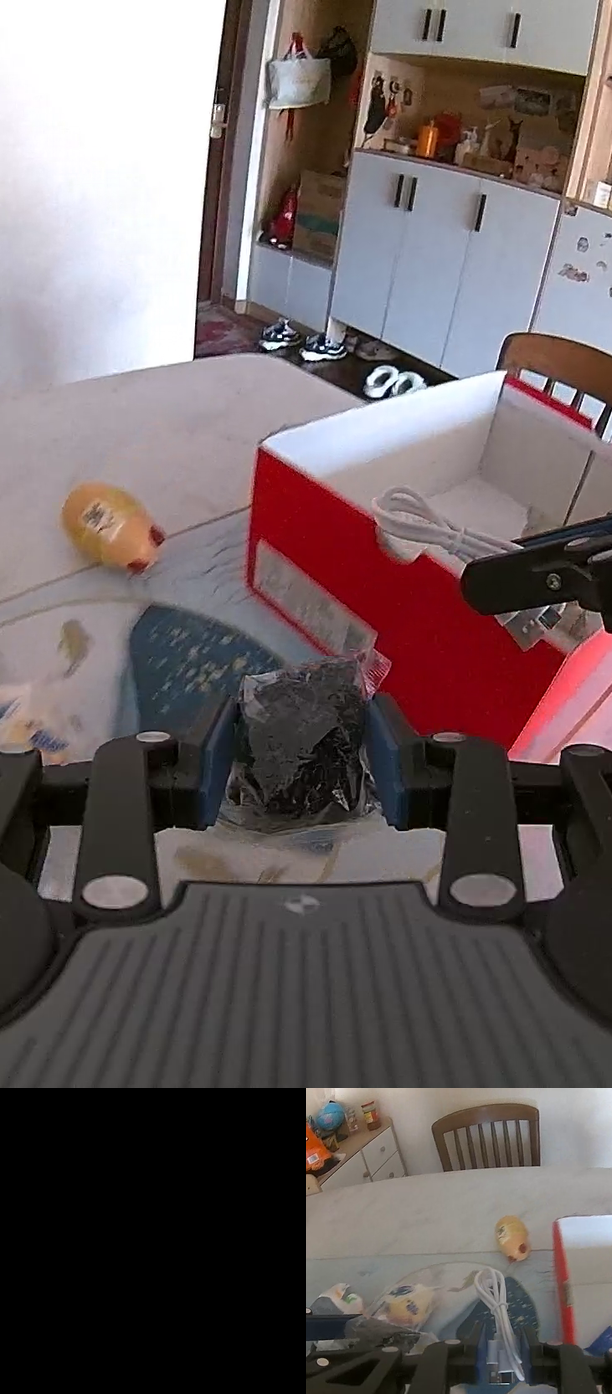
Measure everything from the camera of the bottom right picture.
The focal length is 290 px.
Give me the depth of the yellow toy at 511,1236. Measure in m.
0.405m
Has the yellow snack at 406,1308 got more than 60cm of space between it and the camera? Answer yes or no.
no
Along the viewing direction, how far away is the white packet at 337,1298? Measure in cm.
40.3cm
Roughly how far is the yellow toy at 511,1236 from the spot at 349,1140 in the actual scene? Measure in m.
1.132m
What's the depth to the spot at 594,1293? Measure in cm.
34.0cm
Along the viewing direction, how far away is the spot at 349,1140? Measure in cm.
124.0cm
